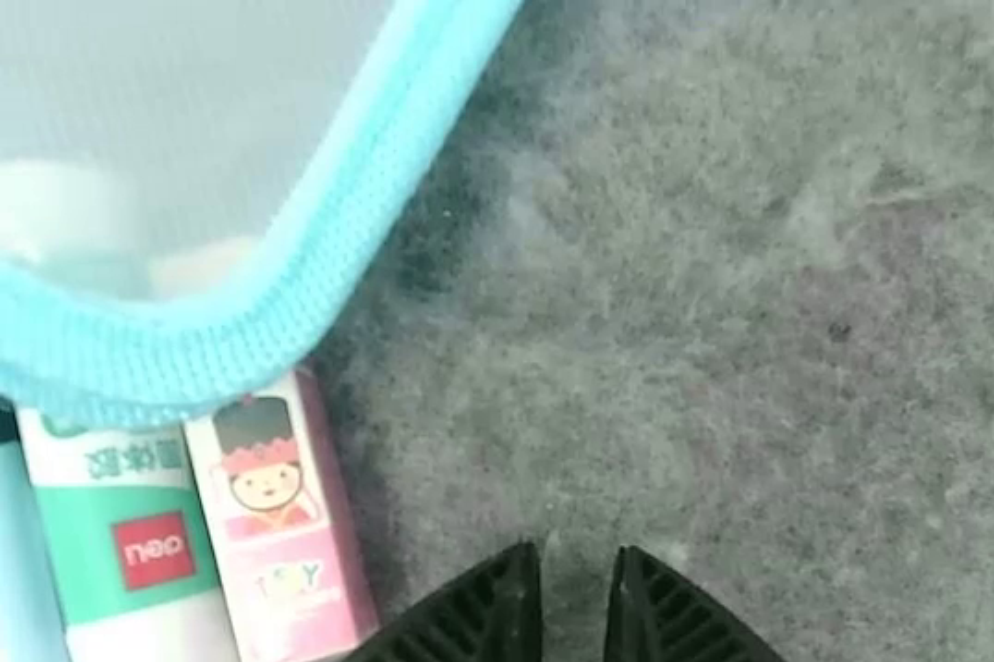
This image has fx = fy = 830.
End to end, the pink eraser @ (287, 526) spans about 1.6 in.
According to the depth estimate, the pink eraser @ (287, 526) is 5.0 in from the camera.
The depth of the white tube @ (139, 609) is 4.8 in.
